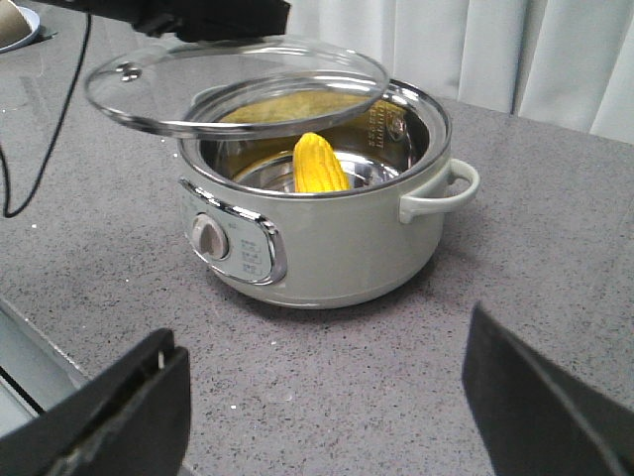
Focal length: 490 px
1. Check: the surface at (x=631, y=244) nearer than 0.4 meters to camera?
No.
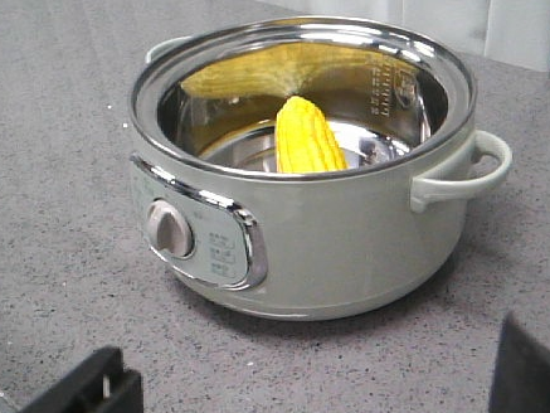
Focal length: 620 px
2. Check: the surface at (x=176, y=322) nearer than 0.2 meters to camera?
No.
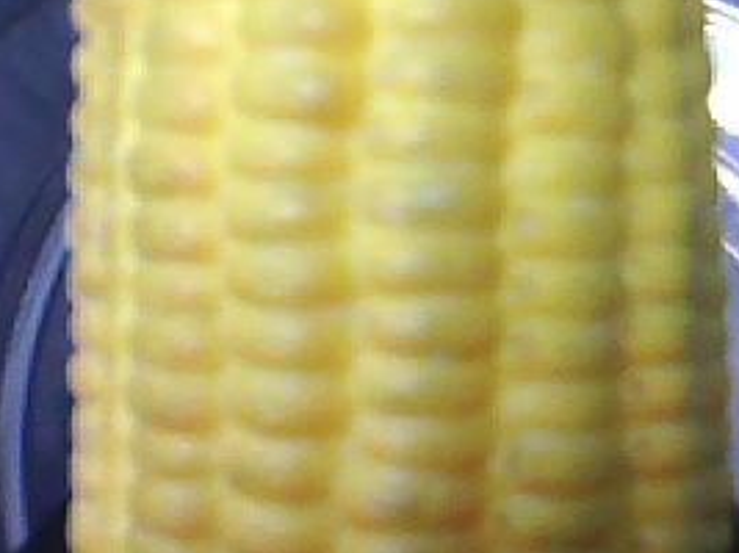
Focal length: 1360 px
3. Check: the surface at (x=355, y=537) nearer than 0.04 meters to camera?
No.
